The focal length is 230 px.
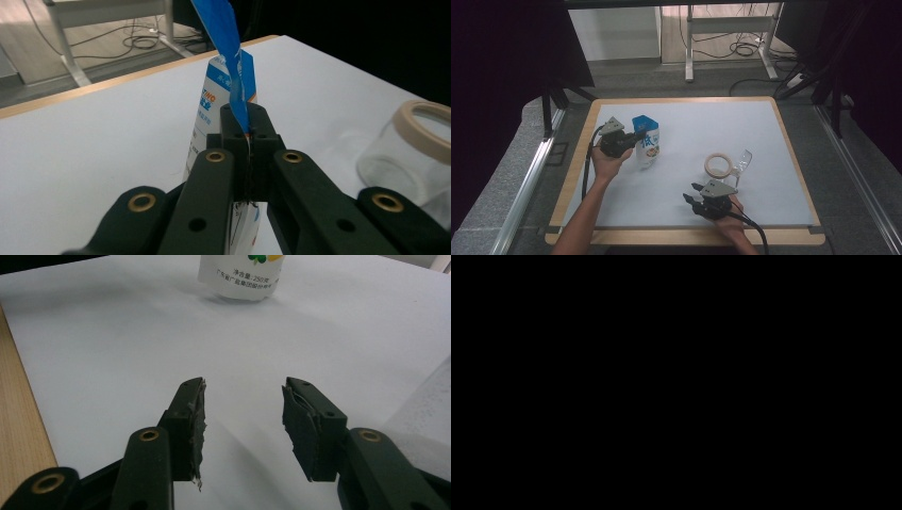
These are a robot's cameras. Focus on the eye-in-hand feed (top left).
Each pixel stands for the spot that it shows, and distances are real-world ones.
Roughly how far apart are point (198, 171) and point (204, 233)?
2.3 centimetres

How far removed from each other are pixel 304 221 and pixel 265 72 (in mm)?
408

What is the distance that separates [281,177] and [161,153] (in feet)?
0.720

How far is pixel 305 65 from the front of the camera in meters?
0.487

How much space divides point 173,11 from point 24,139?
1.815 meters

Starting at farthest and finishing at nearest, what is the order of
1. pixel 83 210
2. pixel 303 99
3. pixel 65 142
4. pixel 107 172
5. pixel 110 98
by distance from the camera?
pixel 303 99 → pixel 110 98 → pixel 65 142 → pixel 107 172 → pixel 83 210

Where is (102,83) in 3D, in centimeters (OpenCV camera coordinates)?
(-20.5, -7.4, 38.4)

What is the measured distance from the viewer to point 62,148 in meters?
0.257

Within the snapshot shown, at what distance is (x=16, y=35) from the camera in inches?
66.79

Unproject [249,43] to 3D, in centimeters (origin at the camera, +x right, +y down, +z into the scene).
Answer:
(5.7, -20.2, 54.9)

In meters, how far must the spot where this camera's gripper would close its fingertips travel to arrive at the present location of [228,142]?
0.023

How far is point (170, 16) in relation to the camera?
179.0 centimetres

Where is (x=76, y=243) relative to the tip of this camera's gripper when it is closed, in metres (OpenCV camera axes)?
(-0.129, 0.100, 0.082)

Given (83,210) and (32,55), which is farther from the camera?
(32,55)

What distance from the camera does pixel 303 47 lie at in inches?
21.85

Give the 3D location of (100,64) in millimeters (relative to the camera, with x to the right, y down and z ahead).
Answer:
(-854, -434, 1568)

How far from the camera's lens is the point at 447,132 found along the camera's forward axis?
236 mm

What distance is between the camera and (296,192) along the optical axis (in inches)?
2.42

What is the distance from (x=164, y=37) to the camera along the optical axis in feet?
6.528

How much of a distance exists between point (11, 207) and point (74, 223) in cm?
5.8

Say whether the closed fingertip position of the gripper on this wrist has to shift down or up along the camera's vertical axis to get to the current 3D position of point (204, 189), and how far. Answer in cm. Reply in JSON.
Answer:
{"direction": "down", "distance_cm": 2.1}

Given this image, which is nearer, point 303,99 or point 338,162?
point 338,162

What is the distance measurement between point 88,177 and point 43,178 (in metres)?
0.042

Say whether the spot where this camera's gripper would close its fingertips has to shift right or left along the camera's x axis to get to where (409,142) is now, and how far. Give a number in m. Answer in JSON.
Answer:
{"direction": "right", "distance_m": 0.170}

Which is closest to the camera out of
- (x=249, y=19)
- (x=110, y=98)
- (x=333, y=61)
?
(x=110, y=98)

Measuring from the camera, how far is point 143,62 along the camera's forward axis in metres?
1.671

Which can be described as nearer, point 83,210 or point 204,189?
point 204,189
